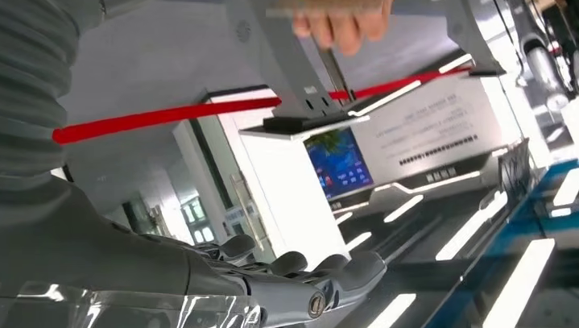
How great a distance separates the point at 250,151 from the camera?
3.395 meters

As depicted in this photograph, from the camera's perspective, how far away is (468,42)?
2.589 metres

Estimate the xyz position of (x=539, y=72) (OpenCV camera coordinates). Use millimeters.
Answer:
(1127, -410, 1533)

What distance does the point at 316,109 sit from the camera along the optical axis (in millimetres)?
1394

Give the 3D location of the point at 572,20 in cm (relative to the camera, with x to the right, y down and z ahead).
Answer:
(115.1, -58.4, 139.0)

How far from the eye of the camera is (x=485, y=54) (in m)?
2.672

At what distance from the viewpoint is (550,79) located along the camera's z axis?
4.948 ft

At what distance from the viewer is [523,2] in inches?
58.67

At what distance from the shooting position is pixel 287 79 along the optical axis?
4.471ft

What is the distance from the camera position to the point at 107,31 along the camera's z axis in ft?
6.601

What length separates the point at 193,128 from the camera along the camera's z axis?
376.2 cm
